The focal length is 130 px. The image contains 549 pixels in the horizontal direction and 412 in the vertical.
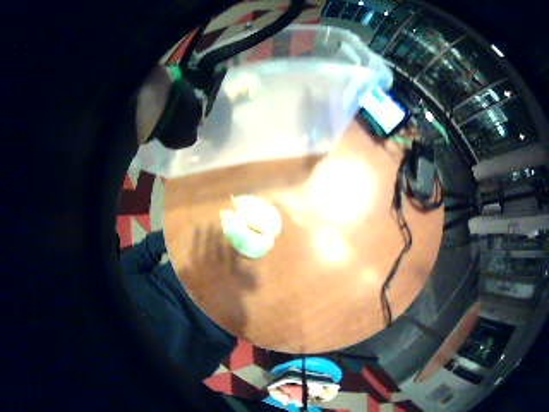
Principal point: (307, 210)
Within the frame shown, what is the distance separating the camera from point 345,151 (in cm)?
25.5

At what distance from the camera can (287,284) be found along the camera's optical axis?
212 millimetres

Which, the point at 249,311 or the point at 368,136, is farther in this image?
the point at 368,136

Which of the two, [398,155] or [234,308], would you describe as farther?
[398,155]

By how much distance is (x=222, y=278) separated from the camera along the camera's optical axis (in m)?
0.20

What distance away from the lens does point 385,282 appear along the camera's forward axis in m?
0.23

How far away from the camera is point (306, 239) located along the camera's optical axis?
227 mm

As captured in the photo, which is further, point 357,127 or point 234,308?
point 357,127

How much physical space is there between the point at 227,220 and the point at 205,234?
0.388 feet

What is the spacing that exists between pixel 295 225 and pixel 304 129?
0.15 m

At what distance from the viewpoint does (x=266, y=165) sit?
23.5 centimetres

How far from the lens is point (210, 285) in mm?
194

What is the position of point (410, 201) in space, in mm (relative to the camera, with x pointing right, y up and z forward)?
(249, 21, 257)

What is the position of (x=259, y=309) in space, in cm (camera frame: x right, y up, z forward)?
(-9.0, -18.9, 19.8)

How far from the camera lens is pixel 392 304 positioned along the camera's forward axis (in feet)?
0.73

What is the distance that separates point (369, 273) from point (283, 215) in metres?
0.20

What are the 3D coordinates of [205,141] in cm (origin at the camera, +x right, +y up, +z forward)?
(-14.1, 9.5, 13.3)

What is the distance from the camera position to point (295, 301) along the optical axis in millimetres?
208

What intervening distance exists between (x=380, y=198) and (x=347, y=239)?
113 mm

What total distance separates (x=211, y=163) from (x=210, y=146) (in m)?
0.06

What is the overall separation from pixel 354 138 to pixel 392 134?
10.9 cm
